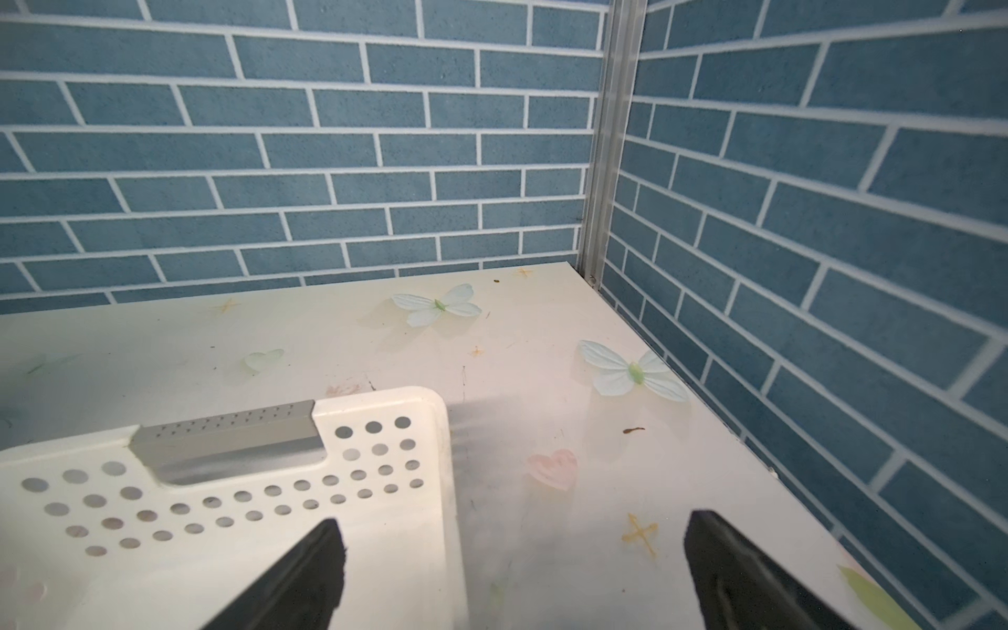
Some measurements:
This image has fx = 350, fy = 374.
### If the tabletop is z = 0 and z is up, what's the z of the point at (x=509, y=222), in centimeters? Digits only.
6.5

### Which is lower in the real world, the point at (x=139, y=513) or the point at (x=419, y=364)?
point at (x=419, y=364)

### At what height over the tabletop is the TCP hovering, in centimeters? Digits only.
12.7

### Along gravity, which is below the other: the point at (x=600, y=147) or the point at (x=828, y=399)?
point at (x=828, y=399)

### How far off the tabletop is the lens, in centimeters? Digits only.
22.1

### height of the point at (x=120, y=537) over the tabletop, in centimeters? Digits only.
2.7

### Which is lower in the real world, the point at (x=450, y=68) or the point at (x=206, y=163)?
point at (x=206, y=163)

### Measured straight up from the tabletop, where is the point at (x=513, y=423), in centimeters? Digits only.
0.0

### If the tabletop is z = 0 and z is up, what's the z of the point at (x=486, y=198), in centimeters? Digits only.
9.6

